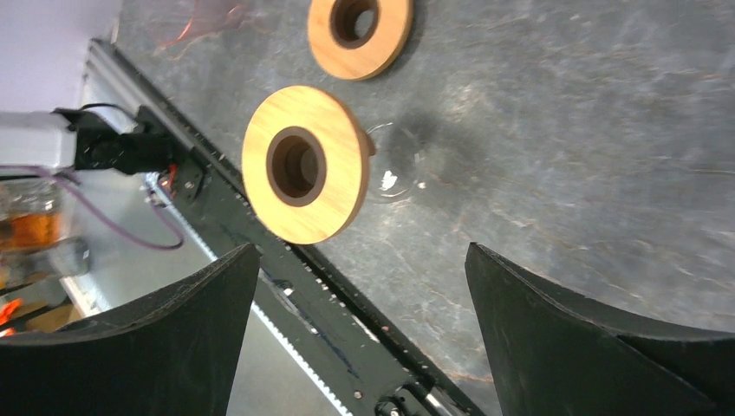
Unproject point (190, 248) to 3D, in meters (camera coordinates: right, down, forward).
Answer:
(-0.291, 0.066, 0.617)

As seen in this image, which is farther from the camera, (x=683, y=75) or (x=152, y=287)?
(x=152, y=287)

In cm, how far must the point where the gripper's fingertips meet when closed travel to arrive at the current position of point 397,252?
27.0

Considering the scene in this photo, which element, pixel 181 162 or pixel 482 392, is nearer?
pixel 482 392

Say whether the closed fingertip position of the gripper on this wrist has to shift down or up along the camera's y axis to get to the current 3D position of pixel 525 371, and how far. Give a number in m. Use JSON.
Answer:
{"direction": "down", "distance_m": 0.024}

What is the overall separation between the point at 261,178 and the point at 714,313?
364mm

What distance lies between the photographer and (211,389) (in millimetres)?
105

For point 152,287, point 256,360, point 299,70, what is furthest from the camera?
point 152,287

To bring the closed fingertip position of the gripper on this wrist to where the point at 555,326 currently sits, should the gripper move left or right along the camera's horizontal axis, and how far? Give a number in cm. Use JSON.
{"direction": "right", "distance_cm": 4.3}

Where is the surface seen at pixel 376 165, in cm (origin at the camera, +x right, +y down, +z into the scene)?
(1.2, -4.8, 41.5)

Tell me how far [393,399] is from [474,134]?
12.31 inches

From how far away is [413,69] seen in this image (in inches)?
14.88

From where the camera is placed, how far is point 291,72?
462mm

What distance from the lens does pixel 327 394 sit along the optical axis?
494 millimetres

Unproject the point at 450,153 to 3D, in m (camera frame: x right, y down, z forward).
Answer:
(0.083, -0.054, 0.369)

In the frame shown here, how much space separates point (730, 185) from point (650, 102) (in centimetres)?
7.9

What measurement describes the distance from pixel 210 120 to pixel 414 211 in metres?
0.351

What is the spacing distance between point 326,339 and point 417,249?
0.184 metres

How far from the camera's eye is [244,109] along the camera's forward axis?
0.514 meters

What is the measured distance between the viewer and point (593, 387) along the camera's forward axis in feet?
0.224

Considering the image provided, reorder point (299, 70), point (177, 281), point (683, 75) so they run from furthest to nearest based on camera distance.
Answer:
point (177, 281), point (299, 70), point (683, 75)

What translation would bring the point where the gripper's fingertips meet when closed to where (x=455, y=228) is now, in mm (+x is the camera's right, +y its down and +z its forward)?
(92, 2, 227)

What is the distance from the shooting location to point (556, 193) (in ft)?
1.064

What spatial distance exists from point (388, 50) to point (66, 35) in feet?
2.211

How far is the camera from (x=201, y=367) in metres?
0.099

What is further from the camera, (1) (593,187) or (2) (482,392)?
(2) (482,392)

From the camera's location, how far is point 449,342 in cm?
39.6
